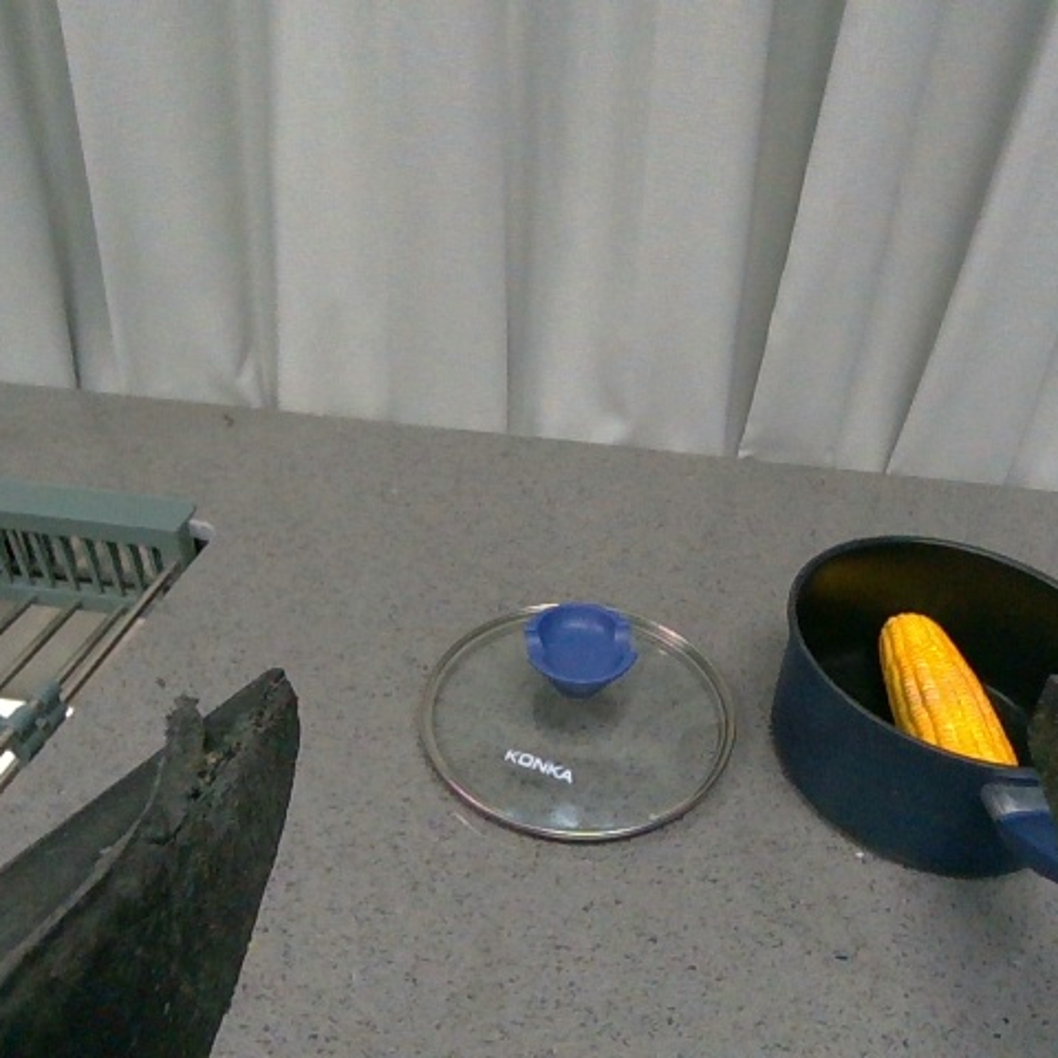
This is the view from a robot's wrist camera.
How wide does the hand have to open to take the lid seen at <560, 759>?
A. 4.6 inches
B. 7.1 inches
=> A.
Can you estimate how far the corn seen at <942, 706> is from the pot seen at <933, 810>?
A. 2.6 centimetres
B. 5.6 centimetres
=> B.
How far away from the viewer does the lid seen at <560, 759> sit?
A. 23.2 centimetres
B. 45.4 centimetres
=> B.
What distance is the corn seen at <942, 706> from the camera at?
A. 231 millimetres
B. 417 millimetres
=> B.
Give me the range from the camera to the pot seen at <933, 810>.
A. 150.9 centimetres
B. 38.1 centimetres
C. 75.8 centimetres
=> B.
